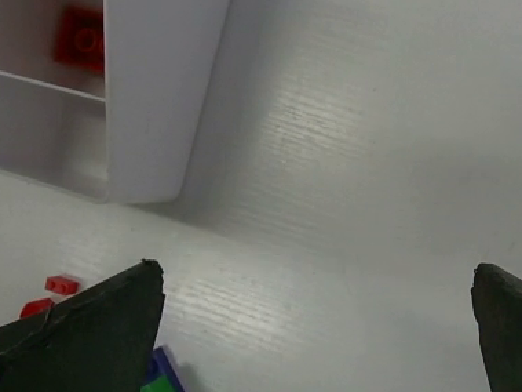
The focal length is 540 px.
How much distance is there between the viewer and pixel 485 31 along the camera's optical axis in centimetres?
27.9

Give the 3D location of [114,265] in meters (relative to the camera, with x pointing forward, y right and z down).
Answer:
(0.349, -0.089, 0.043)

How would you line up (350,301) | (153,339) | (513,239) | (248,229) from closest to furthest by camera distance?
1. (153,339)
2. (513,239)
3. (350,301)
4. (248,229)

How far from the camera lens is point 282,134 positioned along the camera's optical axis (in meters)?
0.315

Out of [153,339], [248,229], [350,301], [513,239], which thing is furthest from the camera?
[248,229]

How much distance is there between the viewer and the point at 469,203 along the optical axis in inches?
11.04

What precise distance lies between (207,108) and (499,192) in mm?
175

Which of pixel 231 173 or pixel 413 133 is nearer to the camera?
pixel 413 133

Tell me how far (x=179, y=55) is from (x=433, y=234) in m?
0.164

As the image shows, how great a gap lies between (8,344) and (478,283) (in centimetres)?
10.7

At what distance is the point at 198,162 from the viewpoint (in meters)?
0.332

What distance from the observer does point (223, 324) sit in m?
0.325

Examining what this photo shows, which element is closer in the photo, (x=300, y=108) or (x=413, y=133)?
(x=413, y=133)

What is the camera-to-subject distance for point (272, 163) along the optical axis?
31.7cm

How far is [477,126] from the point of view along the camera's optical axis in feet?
0.918

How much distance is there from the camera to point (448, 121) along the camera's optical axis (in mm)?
285

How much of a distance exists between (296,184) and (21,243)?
188mm

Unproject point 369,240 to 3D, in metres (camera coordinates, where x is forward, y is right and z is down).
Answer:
(0.298, 0.061, 0.025)

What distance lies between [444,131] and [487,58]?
45mm

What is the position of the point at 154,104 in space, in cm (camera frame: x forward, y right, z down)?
(27.8, -5.2, -4.5)

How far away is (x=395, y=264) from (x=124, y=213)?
0.554 feet

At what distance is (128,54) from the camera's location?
0.246 metres
